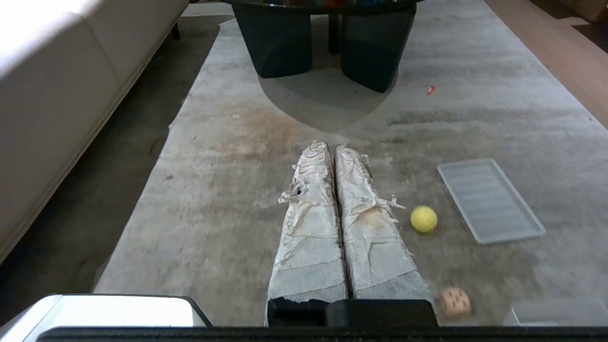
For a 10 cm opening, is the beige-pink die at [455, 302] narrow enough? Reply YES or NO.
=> YES
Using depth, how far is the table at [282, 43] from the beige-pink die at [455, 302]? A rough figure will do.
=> ~105 cm
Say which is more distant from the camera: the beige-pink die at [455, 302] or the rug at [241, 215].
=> The rug
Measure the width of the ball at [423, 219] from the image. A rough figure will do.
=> ~7 cm
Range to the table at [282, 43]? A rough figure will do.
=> ~121 cm
